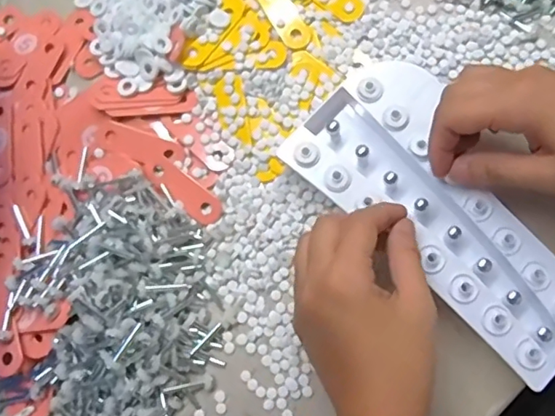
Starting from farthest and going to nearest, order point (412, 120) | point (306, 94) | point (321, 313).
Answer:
1. point (306, 94)
2. point (412, 120)
3. point (321, 313)

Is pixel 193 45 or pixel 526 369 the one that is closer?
pixel 526 369

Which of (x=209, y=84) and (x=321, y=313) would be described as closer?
(x=321, y=313)

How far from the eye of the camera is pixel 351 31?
1.373ft

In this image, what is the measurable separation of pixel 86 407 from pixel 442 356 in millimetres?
247

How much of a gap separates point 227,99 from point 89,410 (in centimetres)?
24.0

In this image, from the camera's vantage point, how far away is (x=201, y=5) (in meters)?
0.41

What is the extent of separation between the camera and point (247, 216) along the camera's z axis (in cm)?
40.2

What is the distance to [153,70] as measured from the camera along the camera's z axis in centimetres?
41.2

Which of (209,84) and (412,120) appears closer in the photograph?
(412,120)

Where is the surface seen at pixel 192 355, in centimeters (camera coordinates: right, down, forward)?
(-5.8, 10.2, 38.2)

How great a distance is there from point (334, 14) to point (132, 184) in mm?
205

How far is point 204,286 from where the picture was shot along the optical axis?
15.58 inches

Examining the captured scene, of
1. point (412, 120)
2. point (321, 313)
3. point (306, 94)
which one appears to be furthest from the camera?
point (306, 94)

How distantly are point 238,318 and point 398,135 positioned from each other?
0.561ft

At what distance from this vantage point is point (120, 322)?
0.37m

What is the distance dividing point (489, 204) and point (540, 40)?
0.15 m

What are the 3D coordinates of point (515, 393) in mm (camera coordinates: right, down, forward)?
(159, 124, 358)

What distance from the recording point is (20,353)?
386mm

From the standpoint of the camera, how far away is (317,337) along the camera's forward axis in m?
0.31

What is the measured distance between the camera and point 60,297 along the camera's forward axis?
37.8 centimetres

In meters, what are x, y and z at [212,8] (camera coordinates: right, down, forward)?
(-0.050, -0.155, 0.416)

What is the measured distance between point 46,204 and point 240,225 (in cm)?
14.5
